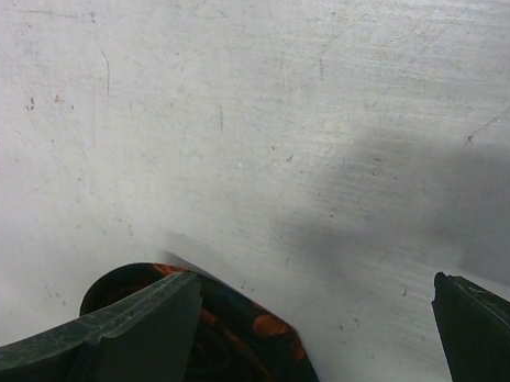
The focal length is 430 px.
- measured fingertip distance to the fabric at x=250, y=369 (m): 0.10
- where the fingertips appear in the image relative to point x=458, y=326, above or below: above
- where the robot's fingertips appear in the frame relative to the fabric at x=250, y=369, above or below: above
